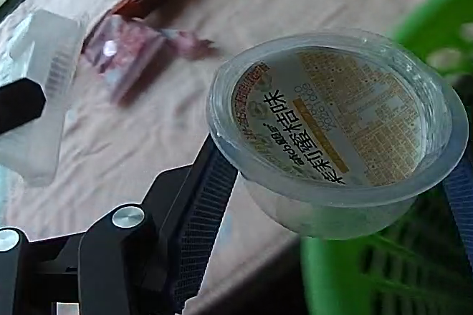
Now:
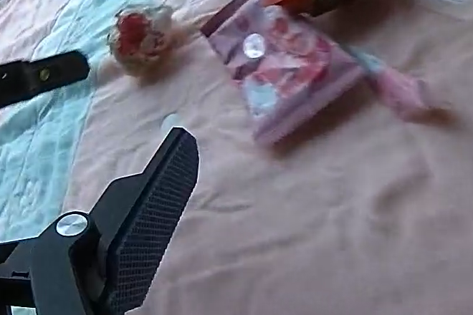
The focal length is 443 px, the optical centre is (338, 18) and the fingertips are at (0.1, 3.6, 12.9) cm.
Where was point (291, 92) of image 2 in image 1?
[127, 65]
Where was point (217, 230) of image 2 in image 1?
[94, 164]
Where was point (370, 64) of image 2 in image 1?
[169, 33]
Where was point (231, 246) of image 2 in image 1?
[101, 170]
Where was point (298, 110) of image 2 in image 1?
[131, 75]
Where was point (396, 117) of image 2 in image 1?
[187, 61]
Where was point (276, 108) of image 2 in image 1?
[120, 78]
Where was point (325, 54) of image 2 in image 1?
[143, 35]
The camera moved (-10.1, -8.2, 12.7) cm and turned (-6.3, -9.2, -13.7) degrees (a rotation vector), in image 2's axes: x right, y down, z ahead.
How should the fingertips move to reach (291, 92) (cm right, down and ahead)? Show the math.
Match in image 1: (127, 65)
Lens distortion: significant, but it mostly cancels in the depth
With the camera's turn undone = (127, 65) rotated by (6.3, 9.2, 13.7) degrees = (209, -25)
Shift in y = -25 − 92 = -117 px
Pixels from centre = -25 − 18 = -43 px
Depth = (focal length × move down − pixels from centre × move ahead) ÷ shift = (443 × (-8.2) − (-43) × 12.7) ÷ (-117) = (-3632.6 − (-546.1)) ÷ (-117) = -3086.5 ÷ (-117) = 26.4 cm
Right of the camera = (x − centre x) × depth ÷ focal length = (291 − 338) × 26.4 ÷ 443 = -2.8 cm
Down from the camera = (y − centre y) × depth ÷ focal length = (92 − 18) × 26.4 ÷ 443 = 4.4 cm
From the fingertips = (right, down, depth) − fingertips = (-2.8, 4.4, 26.4) − (0.1, 3.6, 12.9) = (-2.9, 0.8, 13.5) cm
Between the fingers? no
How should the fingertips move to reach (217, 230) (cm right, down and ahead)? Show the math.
Match in image 1: (94, 164)
Lens distortion: significant, but it mostly cancels in the depth
With the camera's turn undone = (94, 164) rotated by (6.3, 9.2, 13.7) degrees = (165, 56)
Shift in y = 56 − 230 = -174 px
Pixels from centre = 56 − 18 = 38 px
Depth = (focal length × move down − pixels from centre × move ahead) ÷ shift = (443 × (-8.2) − 38 × 12.7) ÷ (-174) = (-3632.6 − 482.6) ÷ (-174) = -4115.2 ÷ (-174) = 23.7 cm
Right of the camera ≈ -7.2 cm
Down from the camera ≈ 12.8 cm
From the fingertips = (right, down, depth) − fingertips = (-7.2, 12.8, 23.7) − (0.1, 3.6, 12.9) = (-7.3, 9.2, 10.8) cm
Between the fingers? no
